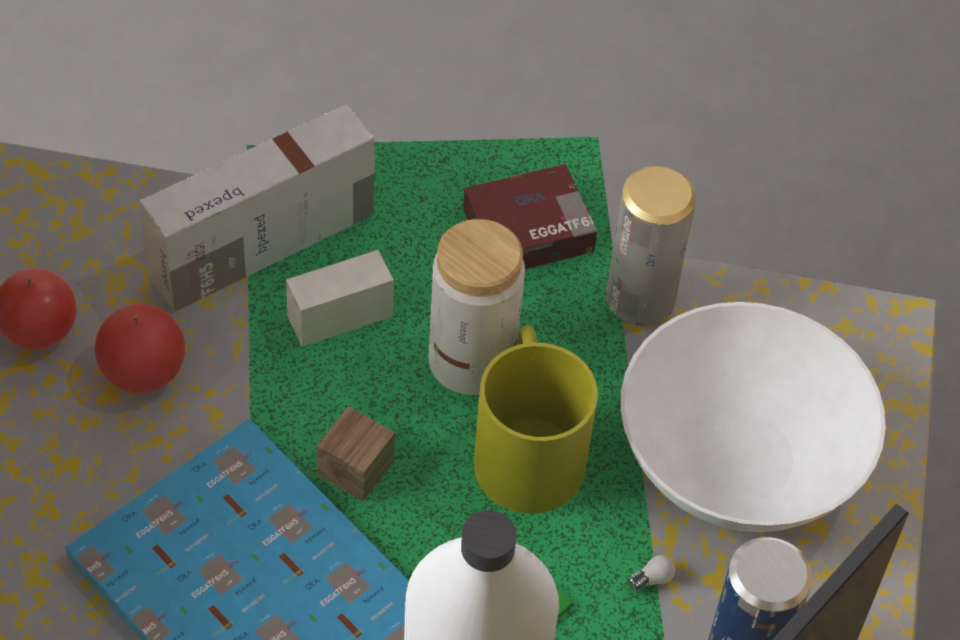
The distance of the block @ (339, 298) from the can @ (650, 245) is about 23cm.
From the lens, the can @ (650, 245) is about 158cm away.
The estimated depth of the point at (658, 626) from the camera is 152cm.
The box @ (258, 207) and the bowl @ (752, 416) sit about 39cm from each other.
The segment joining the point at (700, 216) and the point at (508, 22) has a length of 39cm.
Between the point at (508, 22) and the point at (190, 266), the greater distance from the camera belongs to the point at (508, 22).
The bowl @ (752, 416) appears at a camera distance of 162cm.
